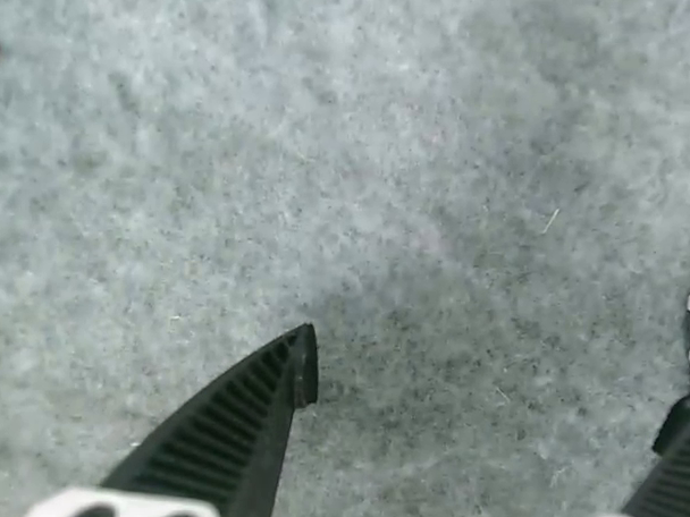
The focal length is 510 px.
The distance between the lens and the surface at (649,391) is 15.2 cm.
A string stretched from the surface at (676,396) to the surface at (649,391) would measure 0.9 cm.
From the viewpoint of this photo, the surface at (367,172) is 14.0 cm away.
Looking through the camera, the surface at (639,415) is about 15.1 cm away.
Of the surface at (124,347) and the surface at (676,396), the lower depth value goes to the surface at (124,347).
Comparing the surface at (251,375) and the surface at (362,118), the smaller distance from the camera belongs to the surface at (251,375).
